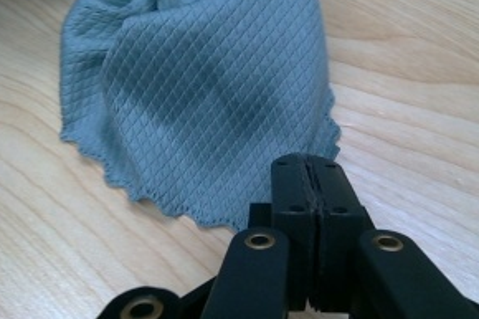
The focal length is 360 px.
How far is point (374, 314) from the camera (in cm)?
6.7
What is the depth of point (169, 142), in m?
0.099
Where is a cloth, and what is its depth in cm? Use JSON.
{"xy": [197, 95], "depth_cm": 9.6}
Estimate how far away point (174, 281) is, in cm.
10.5
